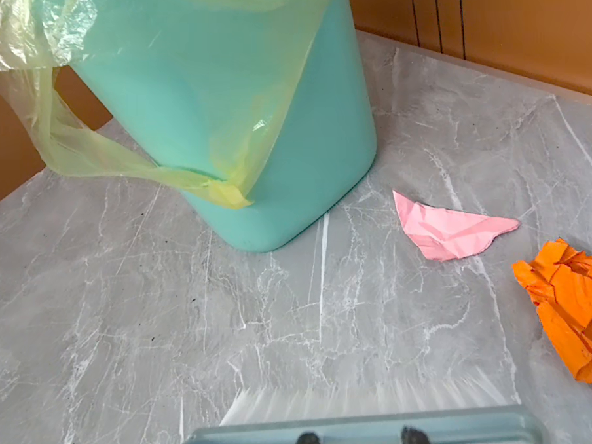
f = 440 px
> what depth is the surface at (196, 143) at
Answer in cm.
30.6
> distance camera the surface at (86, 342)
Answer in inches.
17.2
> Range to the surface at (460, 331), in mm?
309
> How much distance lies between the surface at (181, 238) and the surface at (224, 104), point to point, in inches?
8.5
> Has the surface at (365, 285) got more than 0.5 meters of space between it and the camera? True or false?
False.
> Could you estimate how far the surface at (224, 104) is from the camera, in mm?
290
